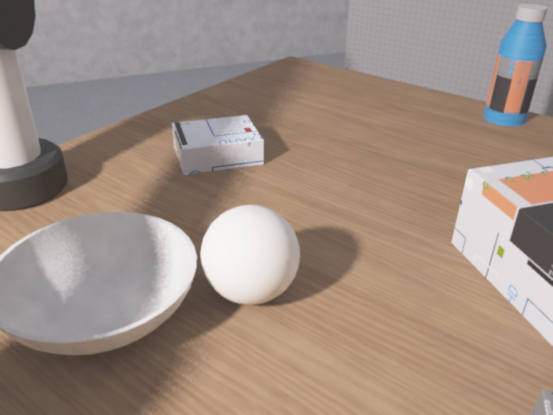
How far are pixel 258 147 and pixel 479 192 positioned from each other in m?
0.224

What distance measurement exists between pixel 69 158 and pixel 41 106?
246.0cm

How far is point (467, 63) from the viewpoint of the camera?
0.895 metres

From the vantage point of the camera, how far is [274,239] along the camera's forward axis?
0.336 metres

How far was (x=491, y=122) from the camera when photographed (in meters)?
0.645

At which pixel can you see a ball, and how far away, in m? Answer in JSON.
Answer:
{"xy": [250, 254], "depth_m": 0.329}

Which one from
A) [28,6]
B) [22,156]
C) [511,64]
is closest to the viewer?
[28,6]

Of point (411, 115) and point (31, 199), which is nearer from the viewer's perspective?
point (31, 199)

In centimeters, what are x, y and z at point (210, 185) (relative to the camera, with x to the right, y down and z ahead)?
(-6.3, -2.1, 50.8)

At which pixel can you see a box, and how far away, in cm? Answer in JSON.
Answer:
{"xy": [217, 144], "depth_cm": 51.8}

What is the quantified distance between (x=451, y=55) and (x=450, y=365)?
705mm

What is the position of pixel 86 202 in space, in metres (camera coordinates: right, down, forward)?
(-0.170, -0.004, 0.479)

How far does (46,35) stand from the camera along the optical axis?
289.8 cm

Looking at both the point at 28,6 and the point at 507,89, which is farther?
the point at 507,89

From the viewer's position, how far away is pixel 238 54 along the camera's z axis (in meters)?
3.371

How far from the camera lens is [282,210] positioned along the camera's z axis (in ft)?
1.548

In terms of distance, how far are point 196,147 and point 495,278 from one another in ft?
0.946

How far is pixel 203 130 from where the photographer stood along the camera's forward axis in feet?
1.787

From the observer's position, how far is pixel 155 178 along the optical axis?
51.8cm
